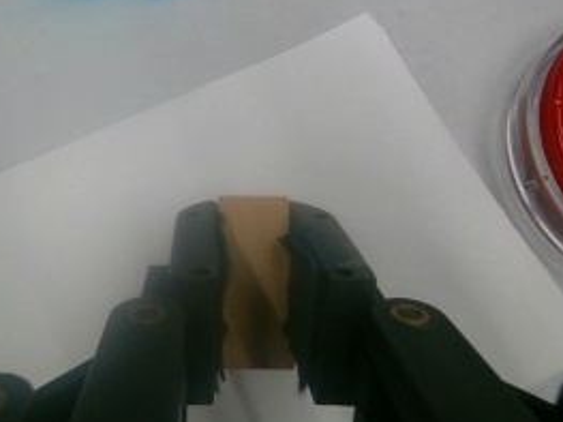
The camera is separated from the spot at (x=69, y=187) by 11.7 cm.
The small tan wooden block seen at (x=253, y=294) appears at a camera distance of 9.4 cm.
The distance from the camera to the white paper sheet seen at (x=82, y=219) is 11.5 cm.
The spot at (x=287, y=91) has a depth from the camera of 13.4 cm.
